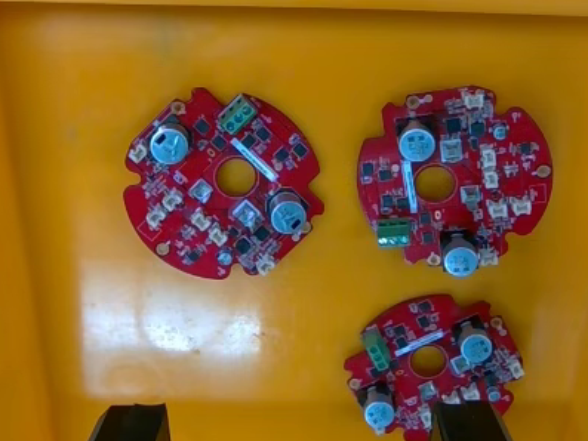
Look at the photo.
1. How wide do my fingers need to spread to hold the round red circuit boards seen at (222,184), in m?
about 0.092 meters
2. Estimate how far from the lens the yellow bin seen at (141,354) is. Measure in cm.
about 32.0 centimeters
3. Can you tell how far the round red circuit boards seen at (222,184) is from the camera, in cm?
about 28.1 centimeters
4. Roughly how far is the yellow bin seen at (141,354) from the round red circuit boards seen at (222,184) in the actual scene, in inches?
about 4.6 inches
